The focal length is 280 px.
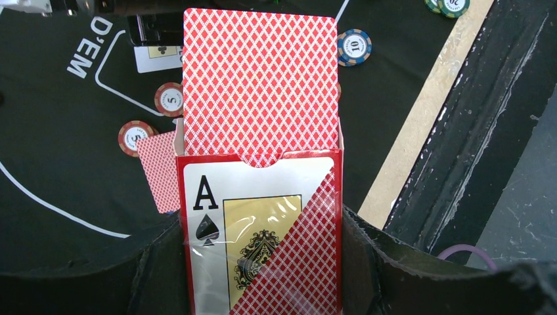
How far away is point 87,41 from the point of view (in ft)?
1.05

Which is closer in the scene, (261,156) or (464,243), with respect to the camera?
(261,156)

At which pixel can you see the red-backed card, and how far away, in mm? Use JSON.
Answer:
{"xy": [259, 79], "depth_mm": 113}

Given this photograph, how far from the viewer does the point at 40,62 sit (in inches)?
12.58

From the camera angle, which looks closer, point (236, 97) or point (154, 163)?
point (236, 97)

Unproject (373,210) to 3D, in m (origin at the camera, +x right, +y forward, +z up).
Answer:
(0.109, 0.341, -0.062)

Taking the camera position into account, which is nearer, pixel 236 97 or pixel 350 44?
pixel 236 97

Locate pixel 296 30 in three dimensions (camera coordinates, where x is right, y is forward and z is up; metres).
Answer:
(0.006, 0.114, 0.053)

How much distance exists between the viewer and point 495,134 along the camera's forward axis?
34.1cm

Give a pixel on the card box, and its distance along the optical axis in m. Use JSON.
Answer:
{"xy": [217, 216], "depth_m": 0.109}

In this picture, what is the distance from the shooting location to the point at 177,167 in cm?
10.4

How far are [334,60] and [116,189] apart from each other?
0.31m

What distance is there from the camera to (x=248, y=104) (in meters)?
0.11

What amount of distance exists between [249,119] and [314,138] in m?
0.03

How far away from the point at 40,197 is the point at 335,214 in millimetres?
367

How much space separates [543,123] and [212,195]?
0.42 m

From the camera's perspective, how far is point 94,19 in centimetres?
32.2

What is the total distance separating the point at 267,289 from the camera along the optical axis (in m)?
0.11

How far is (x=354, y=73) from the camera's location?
0.34 metres
